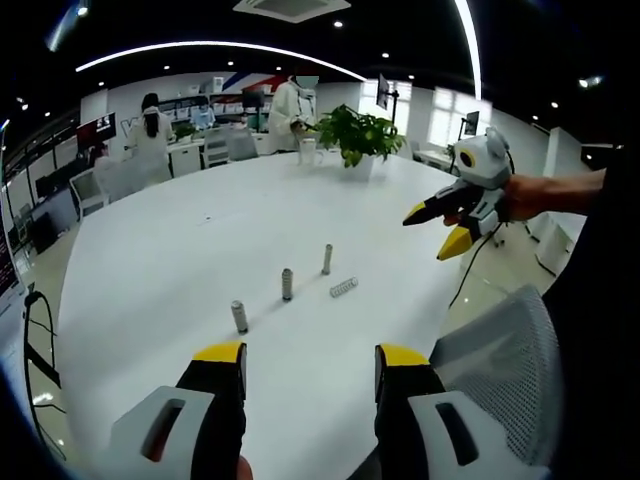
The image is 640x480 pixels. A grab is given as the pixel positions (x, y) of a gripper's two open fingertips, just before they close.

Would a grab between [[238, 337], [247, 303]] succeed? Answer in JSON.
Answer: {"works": true}

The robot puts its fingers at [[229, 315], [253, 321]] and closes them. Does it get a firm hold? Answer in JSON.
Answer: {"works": true}

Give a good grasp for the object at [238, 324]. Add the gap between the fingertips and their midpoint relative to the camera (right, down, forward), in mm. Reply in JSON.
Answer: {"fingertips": [[224, 316], [258, 321]], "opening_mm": 48, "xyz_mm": [-96, 90, 253]}

